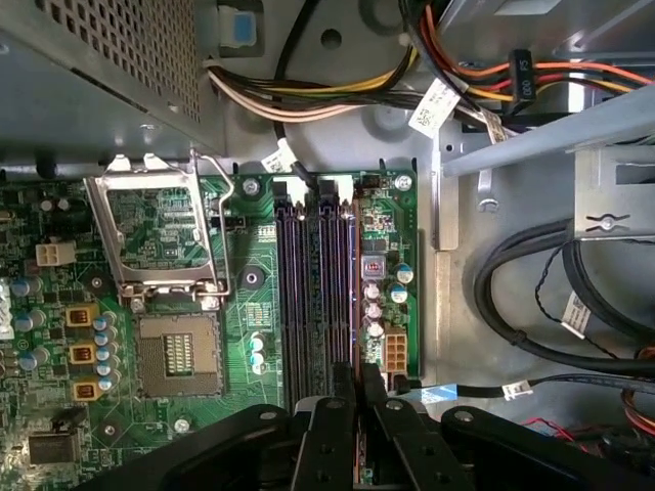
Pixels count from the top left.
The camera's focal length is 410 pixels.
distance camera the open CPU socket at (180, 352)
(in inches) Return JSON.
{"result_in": 8}
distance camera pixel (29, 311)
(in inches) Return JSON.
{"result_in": 8}
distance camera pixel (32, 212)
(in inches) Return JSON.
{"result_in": 7}
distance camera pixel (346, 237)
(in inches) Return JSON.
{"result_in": 7}
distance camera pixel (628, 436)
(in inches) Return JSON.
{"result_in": 8}
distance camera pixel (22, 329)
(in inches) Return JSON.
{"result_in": 7}
